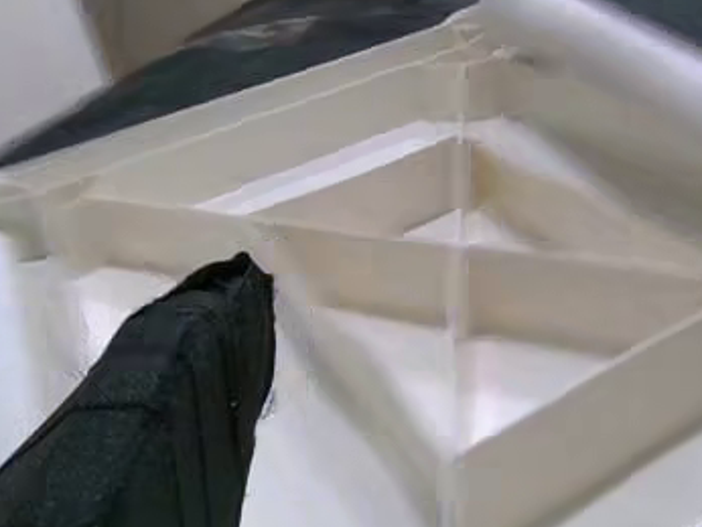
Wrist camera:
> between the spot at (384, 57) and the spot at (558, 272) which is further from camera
The spot at (384, 57).
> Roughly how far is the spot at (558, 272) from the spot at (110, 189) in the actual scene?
0.217 metres.
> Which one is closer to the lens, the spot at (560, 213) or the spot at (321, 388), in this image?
The spot at (321, 388).
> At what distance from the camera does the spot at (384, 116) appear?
0.390 metres.
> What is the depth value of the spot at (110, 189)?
0.368 metres.
